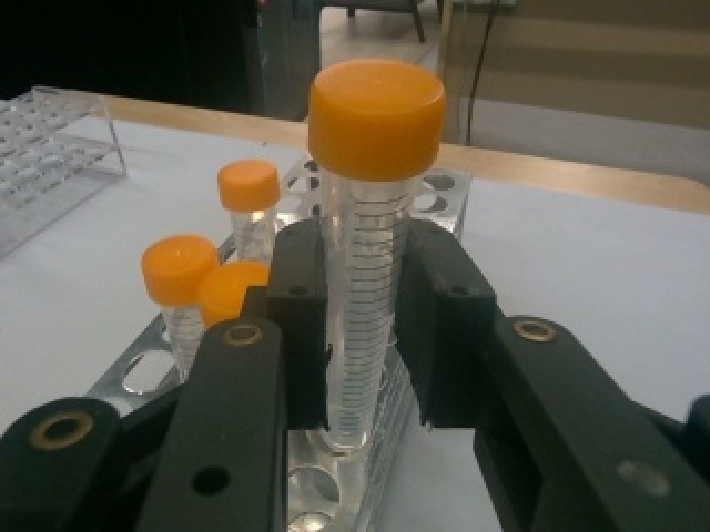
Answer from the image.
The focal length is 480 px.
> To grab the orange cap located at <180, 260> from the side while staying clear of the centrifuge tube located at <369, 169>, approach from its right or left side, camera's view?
left
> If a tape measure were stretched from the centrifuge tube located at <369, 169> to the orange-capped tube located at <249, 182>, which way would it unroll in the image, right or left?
left
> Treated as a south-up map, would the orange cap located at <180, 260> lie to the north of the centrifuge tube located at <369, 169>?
yes
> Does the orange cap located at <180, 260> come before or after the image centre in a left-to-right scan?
before
